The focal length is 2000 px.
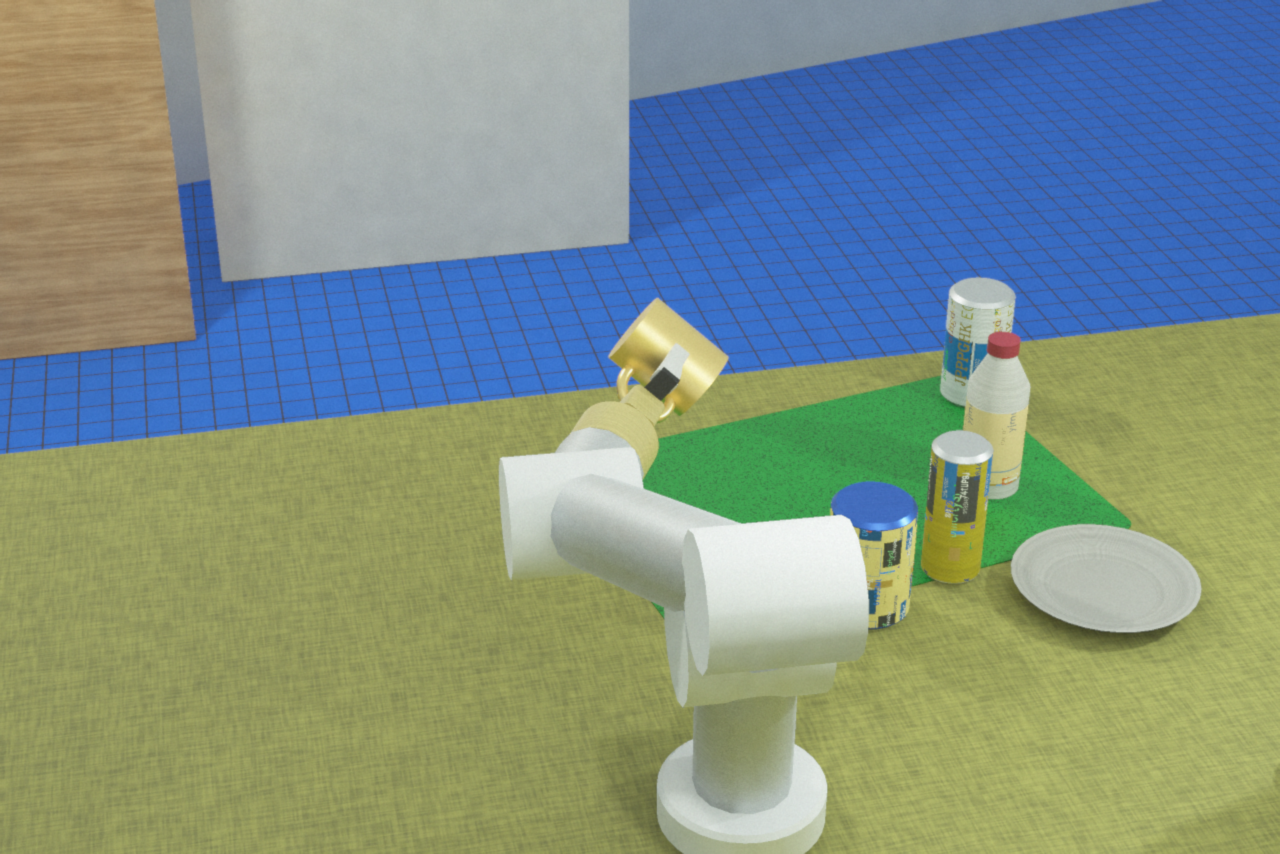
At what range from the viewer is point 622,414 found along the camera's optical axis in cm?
165.6

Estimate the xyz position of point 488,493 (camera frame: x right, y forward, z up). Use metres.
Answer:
(-0.145, 1.916, -0.064)

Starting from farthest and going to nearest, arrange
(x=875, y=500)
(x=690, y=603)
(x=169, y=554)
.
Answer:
(x=169, y=554)
(x=875, y=500)
(x=690, y=603)

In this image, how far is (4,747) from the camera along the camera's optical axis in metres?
1.59

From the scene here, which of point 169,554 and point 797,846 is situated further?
point 169,554

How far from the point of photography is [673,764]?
1524 millimetres

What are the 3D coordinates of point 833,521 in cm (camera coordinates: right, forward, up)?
(12.9, 133.0, -6.3)

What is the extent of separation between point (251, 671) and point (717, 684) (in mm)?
474

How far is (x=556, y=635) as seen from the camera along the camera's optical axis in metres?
1.72

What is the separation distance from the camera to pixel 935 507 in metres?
1.75

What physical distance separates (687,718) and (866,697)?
0.496 feet

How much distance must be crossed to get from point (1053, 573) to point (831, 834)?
1.331ft

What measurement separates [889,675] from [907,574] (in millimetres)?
92

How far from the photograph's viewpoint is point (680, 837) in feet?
4.86

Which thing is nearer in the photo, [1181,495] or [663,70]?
[1181,495]

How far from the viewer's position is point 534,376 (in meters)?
3.38

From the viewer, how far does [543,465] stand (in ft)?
5.15
